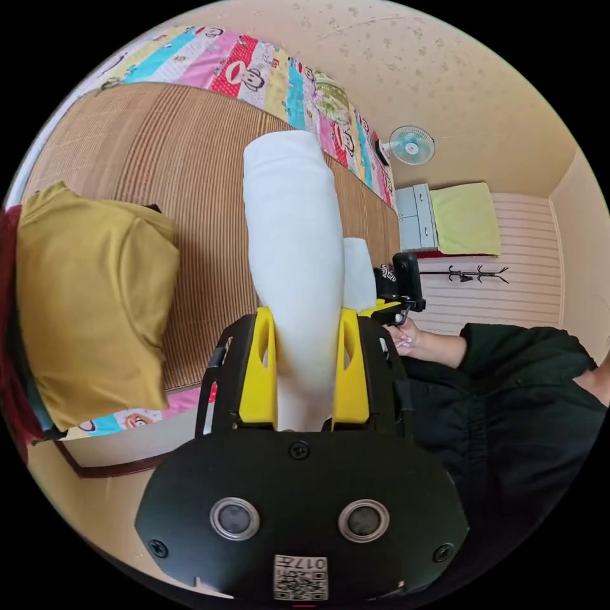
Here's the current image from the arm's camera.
the spot at (215, 225) distance to camera:
1.2 ft
the spot at (305, 464) or the spot at (431, 302) farther away:
the spot at (431, 302)
greater camera distance (the spot at (384, 442), the spot at (452, 262)):
the spot at (452, 262)
